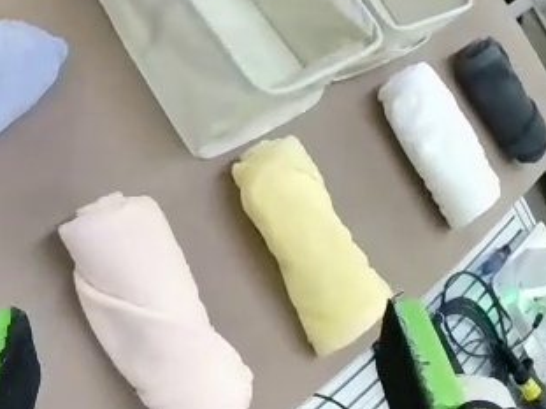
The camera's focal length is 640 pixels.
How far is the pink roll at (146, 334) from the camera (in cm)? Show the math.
Real span ~ 9.3 cm
Opposite edges: (110, 355), (202, 305)
Span in the image = sqrt((202 - 110)**2 + (355 - 305)**2) = 105 px
Distance = focal length * real span / span in the image = 640 * 9.3 / 105 = 56.7 cm
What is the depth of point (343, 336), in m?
0.608
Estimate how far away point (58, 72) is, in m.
0.633
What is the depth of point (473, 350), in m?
0.934
